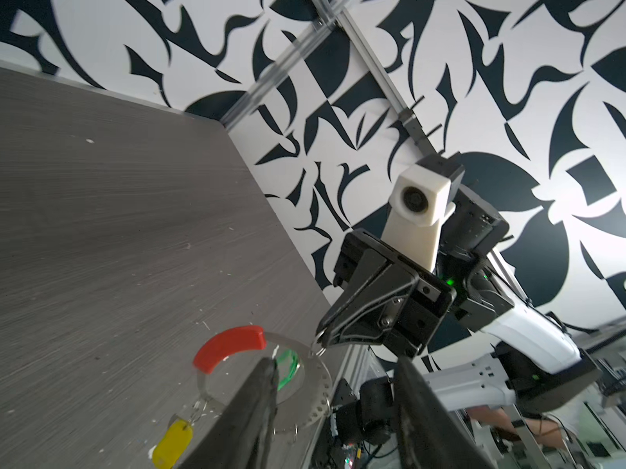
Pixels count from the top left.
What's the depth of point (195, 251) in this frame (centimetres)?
About 49.3 cm from the camera.
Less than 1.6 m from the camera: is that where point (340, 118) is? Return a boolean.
true
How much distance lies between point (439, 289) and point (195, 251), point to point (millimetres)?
About 425 mm apart.
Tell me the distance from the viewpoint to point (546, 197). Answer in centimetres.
Point (546, 197) sits about 59.0 cm away.
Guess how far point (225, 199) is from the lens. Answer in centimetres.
Roughly 63.8 cm.
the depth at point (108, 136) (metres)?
The camera is 0.471 m from point (108, 136).
